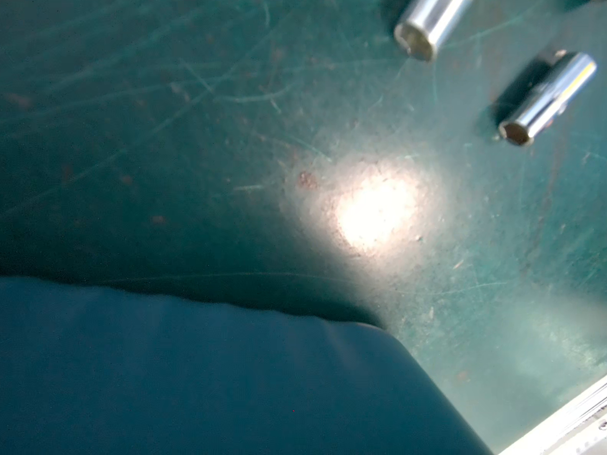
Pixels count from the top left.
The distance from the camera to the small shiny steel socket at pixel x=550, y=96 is 0.08 m.
